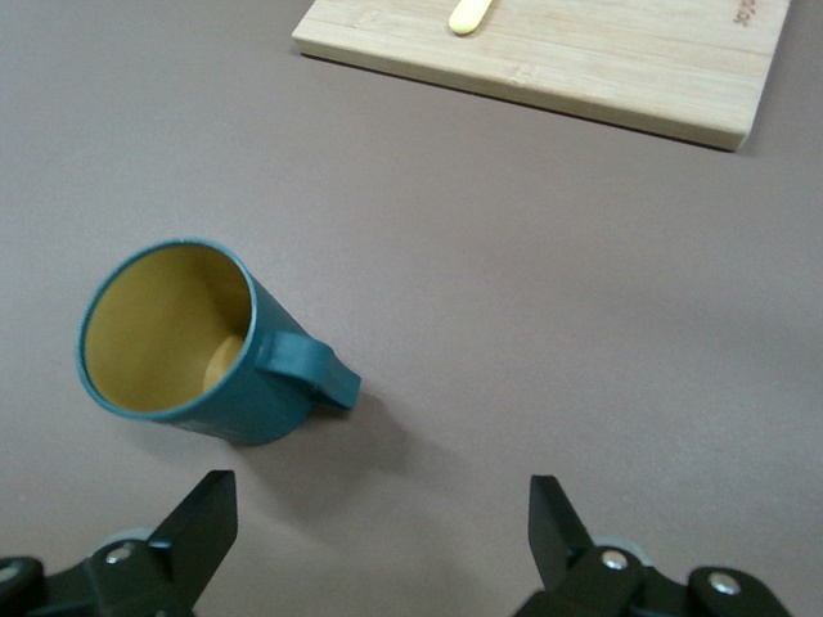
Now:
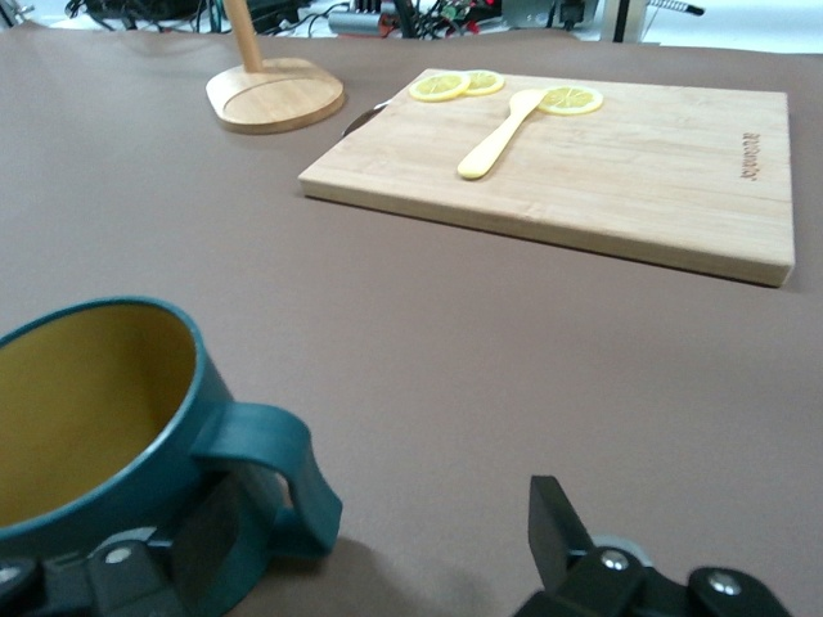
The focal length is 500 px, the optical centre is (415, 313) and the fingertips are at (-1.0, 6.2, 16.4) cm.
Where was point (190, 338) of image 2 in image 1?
[241, 271]
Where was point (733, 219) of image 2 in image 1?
[709, 79]
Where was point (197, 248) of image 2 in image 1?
[210, 122]
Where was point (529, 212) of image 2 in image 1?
[516, 76]
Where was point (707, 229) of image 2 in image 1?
[681, 92]
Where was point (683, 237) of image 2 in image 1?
[656, 103]
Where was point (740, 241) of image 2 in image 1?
[707, 106]
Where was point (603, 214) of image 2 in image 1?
[586, 76]
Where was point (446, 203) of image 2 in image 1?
[438, 66]
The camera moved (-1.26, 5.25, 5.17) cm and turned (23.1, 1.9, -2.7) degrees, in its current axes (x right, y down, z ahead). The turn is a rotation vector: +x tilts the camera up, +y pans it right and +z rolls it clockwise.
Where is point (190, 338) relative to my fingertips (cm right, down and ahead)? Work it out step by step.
In image 1: (241, 271)
Lens distortion: small
Corrected for the turn = (241, 271) rotated by (-23.1, -1.9, 2.7) degrees = (211, 470)
Disparity in y = 470 - 338 = 132 px
Pixels from centre = 470 - 313 = 157 px
Depth = (focal length * move down - pixels from centre * move ahead) / disparity = (500 * 5.25 - 157 * 5.17) / 132 = (2625 - 811.69) / 132 = 1813.31 / 132 = 13.7 cm
Right of the camera = (x - centre x) * depth / focal length = (190 - 415) * 13.7 / 500 = -6.2 cm
Down from the camera = (y - centre y) * depth / focal length = (338 - 313) * 13.7 / 500 = 0.7 cm
Offset = (right, down, depth) - fingertips = (-6.2, 0.7, 13.7) - (-1.0, 6.2, 16.4) = (-5.2, -5.5, -2.7) cm
Between the fingers? no
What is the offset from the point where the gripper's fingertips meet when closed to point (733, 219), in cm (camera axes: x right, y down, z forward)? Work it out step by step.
In image 1: (709, 79)
Lens distortion: small
Corrected for the turn = (709, 79) rotated by (-23.1, -1.9, 2.7) degrees = (667, 310)
Disparity in y = 310 - 219 = 91 px
Pixels from centre = 310 - 313 = -3 px
Depth = (focal length * move down - pixels from centre * move ahead) / disparity = (500 * 5.25 - (-3) * 5.17) / 91 = (2625 - (-15.51)) / 91 = 2640.51 / 91 = 29.0 cm
Right of the camera: about 18.7 cm
Down from the camera: about -5.6 cm
Offset = (right, down, depth) - fingertips = (18.7, -5.6, 29.0) - (-1.0, 6.2, 16.4) = (19.7, -11.8, 12.6) cm
Between the fingers? no
